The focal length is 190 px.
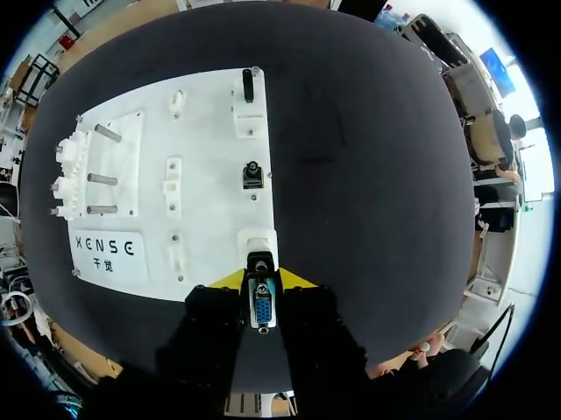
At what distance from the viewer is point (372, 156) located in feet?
0.62

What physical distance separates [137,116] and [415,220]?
1.215ft

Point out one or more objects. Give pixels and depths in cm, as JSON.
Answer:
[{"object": "multi-pin plug", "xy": [262, 308], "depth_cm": 10.2}, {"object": "slim black connector", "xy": [248, 85], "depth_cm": 12.6}, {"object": "small dark connector", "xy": [253, 168], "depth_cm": 14.0}]

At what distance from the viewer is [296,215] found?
7.11 inches

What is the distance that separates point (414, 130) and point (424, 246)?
173 millimetres

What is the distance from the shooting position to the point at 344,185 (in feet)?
0.61

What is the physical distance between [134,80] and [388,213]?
38.5 centimetres

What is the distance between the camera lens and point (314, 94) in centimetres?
18.4

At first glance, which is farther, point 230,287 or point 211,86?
point 211,86

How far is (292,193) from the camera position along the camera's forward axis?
0.18 m

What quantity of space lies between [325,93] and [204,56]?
16.4cm

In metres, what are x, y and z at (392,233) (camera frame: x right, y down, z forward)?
(0.150, 0.035, 0.191)

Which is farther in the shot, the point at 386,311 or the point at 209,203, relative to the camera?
the point at 386,311

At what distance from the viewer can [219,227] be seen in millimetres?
166

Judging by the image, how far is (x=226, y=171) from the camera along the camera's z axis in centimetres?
16.7

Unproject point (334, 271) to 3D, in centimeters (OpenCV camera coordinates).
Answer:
(6.9, 7.3, 18.4)

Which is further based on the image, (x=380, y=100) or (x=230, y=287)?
(x=380, y=100)

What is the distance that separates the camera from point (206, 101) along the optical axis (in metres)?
0.17
